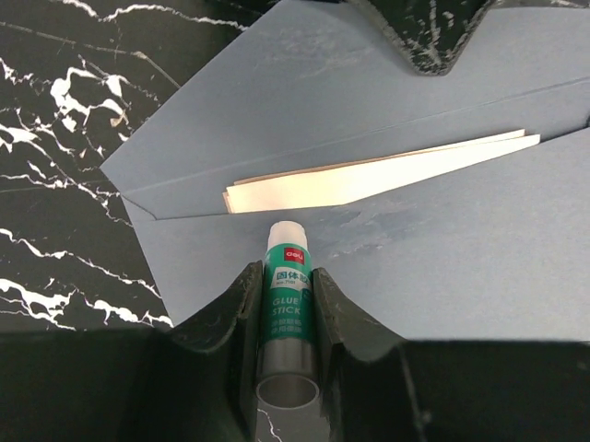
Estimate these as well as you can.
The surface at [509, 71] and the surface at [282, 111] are 8.8 cm apart.
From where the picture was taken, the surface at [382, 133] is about 14.8 cm away.
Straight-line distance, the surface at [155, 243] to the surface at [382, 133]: 12.6 cm.
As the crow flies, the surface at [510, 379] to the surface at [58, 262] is 23.8 cm.
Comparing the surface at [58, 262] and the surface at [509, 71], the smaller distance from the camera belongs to the surface at [509, 71].
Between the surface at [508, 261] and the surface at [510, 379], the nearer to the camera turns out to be the surface at [510, 379].
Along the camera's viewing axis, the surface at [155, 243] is 18.9 cm out.
